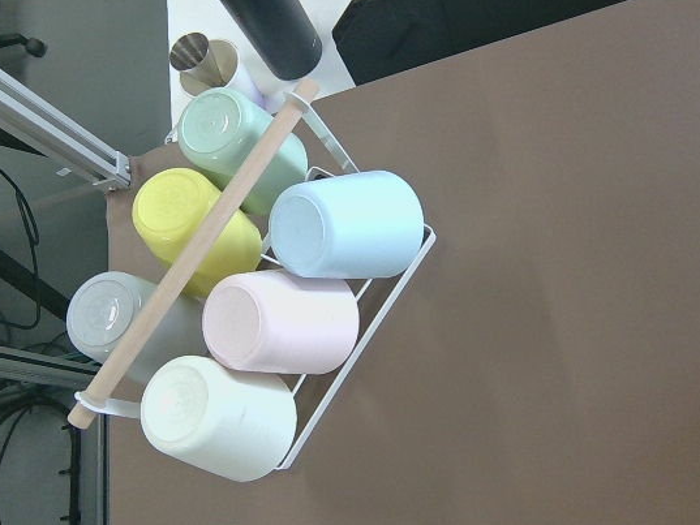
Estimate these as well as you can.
> Let me know whether the spot at 605,69 is farther from the camera than 30 centimetres. Write 1 for yes and 0 for no.
1
> Could you check if the spot at 432,360 is closer to the camera than 25 centimetres? Write 1 for yes and 0 for no.
0
> Find the real distance, not the image one, between the spot at 108,287 and the spot at 166,467. Use centimeters. Reply in plain English.
Straight-line distance, the spot at 108,287 to the spot at 166,467: 20.4 centimetres.
> For my depth test, please say which of the spot at 110,301 and the spot at 1,418 is the farther object. Answer in a sentence.
For the spot at 110,301 versus the spot at 1,418, the deeper object is the spot at 1,418.
